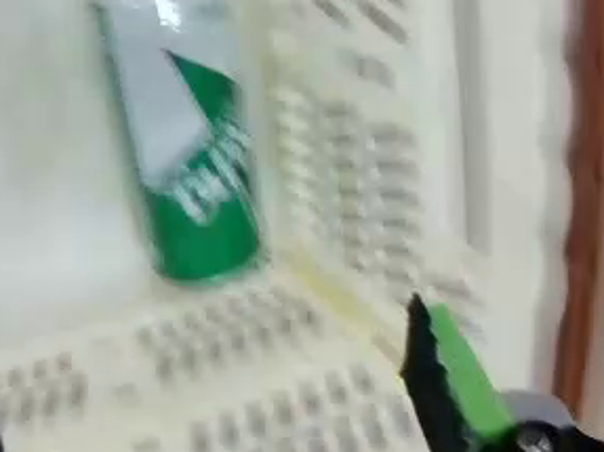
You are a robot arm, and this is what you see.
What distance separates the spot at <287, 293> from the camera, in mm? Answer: about 357 millimetres
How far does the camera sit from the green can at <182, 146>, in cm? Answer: about 31.8 centimetres
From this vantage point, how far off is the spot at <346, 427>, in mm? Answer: about 272 millimetres
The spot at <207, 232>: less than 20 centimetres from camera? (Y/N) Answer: N
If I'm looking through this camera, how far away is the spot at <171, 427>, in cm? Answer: about 28.3 centimetres
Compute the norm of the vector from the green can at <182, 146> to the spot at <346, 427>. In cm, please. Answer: about 13.4 centimetres
